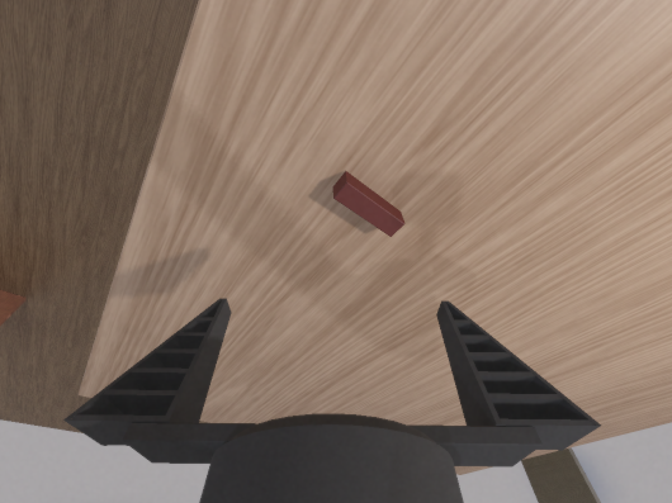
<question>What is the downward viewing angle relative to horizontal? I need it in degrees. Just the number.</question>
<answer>51</answer>
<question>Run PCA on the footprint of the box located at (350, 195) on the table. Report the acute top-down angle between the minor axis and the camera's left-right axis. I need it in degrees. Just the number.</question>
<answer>51</answer>
